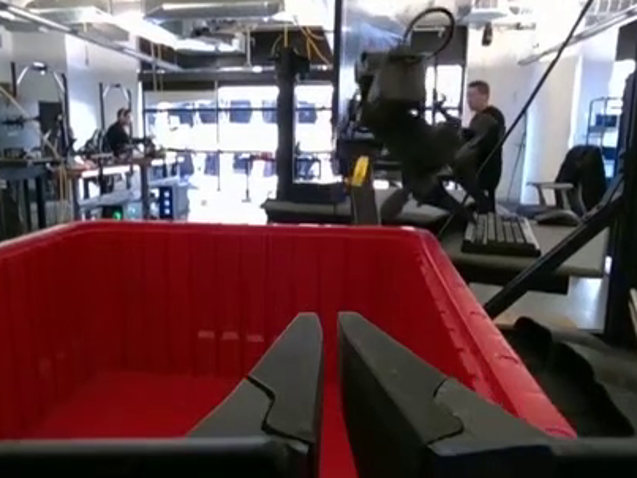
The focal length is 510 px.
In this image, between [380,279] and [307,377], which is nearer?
[307,377]

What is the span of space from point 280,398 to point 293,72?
4.745 ft

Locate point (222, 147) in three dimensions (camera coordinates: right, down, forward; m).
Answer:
(-1.205, -1.124, 6.260)

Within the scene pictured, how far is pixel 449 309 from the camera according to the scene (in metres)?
0.355

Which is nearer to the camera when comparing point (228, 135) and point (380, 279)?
point (380, 279)

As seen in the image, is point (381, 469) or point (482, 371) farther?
point (482, 371)

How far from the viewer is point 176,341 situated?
67.1 centimetres

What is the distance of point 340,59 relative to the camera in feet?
4.104

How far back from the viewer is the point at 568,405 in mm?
569

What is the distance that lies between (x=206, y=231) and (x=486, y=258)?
69.2 centimetres

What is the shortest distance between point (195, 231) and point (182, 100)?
19.888ft

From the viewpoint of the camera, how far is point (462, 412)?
2.58 inches

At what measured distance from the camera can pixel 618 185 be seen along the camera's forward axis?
0.762 m

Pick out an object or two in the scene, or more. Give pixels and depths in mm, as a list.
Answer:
- bin (84,330): 631 mm
- table (495,263): 1106 mm

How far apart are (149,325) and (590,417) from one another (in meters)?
0.526

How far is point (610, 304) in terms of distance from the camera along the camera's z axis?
79.4 centimetres

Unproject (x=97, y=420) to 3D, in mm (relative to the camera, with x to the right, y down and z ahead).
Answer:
(-249, 203, 553)

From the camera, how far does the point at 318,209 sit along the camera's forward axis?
1390 millimetres
